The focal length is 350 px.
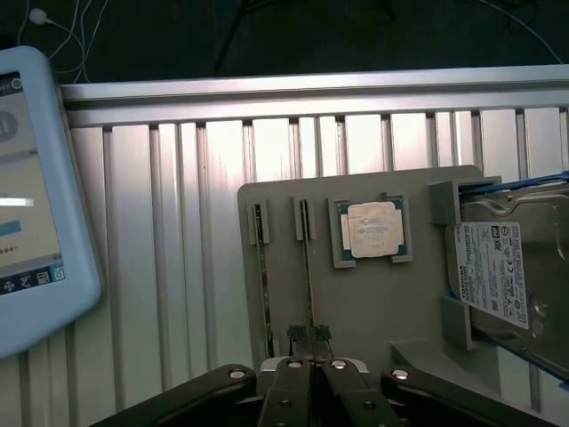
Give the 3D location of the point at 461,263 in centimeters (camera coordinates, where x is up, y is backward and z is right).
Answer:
(-3.4, -26.2, 13.4)

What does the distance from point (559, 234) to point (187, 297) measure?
26.0cm

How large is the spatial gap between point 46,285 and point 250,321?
157 mm

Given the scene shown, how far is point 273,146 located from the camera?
0.302m

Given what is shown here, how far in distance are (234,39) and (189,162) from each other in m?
0.993

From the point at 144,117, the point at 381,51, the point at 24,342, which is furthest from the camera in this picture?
the point at 381,51

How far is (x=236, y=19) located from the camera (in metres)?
1.021

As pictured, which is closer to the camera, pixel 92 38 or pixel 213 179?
pixel 213 179

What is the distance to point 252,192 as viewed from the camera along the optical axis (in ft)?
0.961

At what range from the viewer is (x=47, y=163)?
0.870ft

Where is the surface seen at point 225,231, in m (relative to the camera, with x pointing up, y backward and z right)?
(-0.012, -0.298, -0.049)

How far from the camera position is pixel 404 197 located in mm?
281

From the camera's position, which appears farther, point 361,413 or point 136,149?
point 136,149

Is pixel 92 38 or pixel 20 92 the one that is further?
pixel 92 38

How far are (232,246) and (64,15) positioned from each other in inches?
51.42

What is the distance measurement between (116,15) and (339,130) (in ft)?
3.933

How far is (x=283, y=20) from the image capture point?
113.9cm

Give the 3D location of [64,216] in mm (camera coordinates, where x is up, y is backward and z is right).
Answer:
(1, -263, -166)

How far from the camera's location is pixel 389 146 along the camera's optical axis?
0.993 ft

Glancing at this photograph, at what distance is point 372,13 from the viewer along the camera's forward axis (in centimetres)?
114.9

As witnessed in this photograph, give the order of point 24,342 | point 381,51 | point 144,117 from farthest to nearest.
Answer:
point 381,51 > point 144,117 > point 24,342

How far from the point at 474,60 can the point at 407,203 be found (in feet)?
3.757

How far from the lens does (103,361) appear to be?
0.294 meters
